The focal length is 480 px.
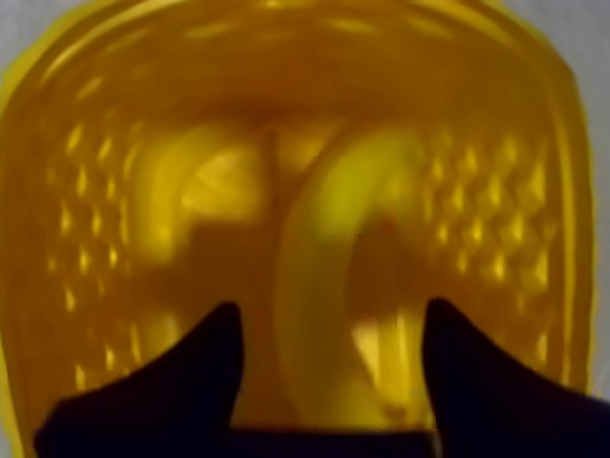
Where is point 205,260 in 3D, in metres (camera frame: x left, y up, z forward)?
(0.045, -0.014, 0.208)

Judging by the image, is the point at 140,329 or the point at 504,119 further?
the point at 140,329

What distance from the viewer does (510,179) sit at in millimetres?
158

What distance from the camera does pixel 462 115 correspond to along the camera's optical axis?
173mm

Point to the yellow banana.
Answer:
(331,244)

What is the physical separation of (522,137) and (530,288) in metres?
0.05

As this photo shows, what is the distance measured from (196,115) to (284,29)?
2.37 inches

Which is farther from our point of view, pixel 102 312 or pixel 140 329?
pixel 140 329

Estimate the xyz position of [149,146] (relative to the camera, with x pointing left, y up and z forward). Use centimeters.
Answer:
(6.7, 3.5, 19.3)

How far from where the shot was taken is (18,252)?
0.406ft

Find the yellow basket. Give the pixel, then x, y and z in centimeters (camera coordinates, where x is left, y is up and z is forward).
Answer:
(76, 183), at (8.4, 1.6, 15.8)

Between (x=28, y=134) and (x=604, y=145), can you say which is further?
(x=604, y=145)

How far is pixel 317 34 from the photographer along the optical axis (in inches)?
6.18

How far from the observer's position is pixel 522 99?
14.2 cm

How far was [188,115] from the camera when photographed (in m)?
0.19

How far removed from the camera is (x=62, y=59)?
0.12 metres

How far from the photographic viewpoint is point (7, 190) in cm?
11.8

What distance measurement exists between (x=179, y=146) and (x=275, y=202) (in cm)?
5.0
